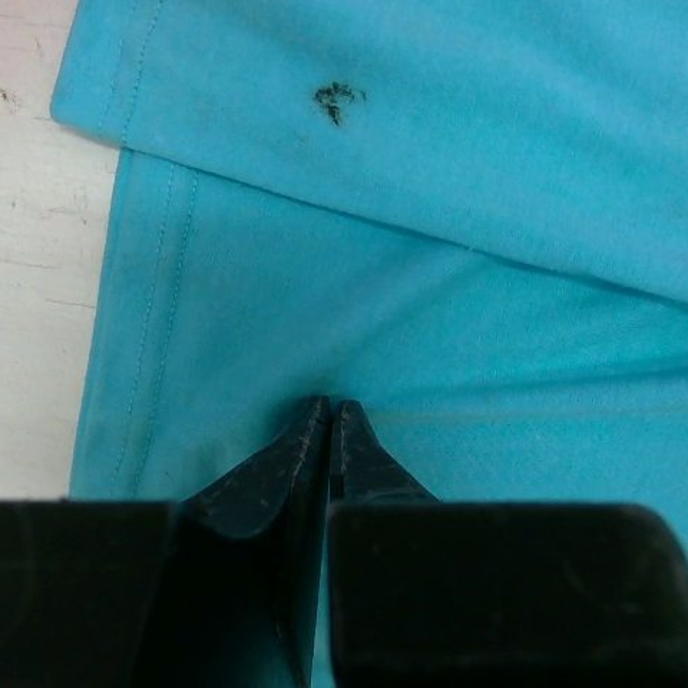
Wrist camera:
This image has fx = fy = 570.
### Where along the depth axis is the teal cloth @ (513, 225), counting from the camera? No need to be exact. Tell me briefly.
Somewhere near 5in.

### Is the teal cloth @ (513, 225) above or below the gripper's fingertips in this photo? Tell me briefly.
In the photo, the teal cloth @ (513, 225) is above the gripper's fingertips.

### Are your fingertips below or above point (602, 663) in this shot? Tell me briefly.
In the shot, the fingertips are above point (602, 663).

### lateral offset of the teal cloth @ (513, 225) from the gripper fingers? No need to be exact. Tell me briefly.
Just about 2in to the right.

